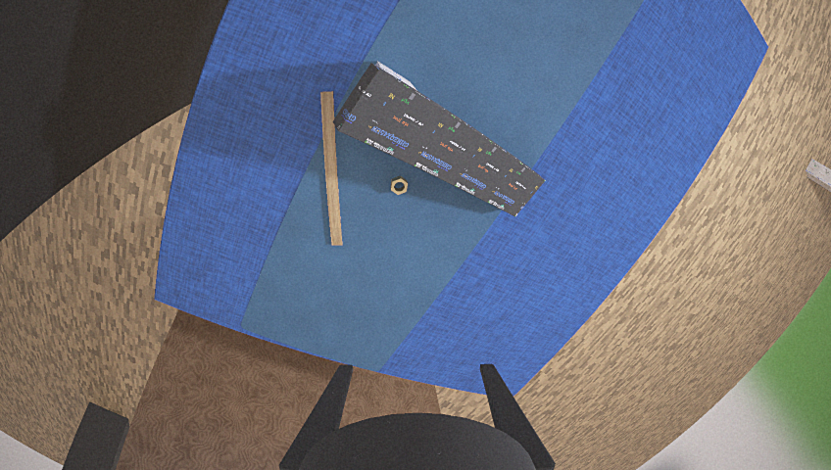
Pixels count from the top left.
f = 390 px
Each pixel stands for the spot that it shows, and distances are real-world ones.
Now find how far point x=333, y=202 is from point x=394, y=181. 68 millimeters
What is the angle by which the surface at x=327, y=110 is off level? 0 degrees
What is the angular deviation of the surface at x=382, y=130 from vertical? 70 degrees
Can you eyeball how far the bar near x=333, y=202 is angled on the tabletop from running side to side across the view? 88 degrees
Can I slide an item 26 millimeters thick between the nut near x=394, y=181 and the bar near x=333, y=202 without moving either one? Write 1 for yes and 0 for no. 1
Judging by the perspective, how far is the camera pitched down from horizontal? 58 degrees
